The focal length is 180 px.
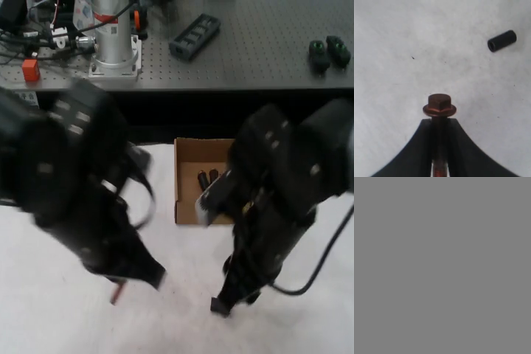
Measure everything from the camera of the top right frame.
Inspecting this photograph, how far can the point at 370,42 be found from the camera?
0.841 ft

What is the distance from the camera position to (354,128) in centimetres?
24.7

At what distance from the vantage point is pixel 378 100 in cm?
25.4

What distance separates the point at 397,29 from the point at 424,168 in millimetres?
235

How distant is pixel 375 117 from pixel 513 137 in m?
0.204

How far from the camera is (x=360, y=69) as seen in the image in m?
0.253

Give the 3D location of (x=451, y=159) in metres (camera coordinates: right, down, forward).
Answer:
(0.004, 0.035, 0.094)

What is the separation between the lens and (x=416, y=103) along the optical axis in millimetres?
262

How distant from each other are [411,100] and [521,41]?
197 mm

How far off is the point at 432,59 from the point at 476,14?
0.328 ft

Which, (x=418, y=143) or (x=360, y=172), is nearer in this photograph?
(x=418, y=143)

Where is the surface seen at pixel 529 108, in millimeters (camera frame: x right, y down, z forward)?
(134, 31, 289)

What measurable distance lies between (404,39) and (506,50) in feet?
0.521

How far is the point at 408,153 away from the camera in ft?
0.255

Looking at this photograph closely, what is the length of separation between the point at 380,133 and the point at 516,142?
200 millimetres

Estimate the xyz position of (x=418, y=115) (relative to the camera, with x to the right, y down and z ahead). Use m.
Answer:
(-0.034, 0.039, 0.262)

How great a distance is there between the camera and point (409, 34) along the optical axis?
266 millimetres

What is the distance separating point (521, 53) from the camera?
11.51 inches

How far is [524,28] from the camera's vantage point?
0.295 meters

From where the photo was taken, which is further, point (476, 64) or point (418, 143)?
point (476, 64)
